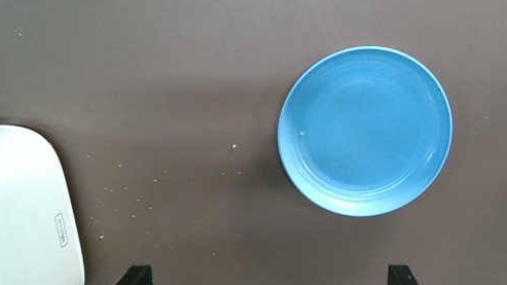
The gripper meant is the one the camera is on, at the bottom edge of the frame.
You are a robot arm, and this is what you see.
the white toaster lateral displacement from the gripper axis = left: 24.8 centimetres
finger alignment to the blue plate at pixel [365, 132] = right: 9.1 centimetres and up: 2.4 centimetres
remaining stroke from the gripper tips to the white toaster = 18.9 centimetres
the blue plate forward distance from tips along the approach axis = 30.8 centimetres
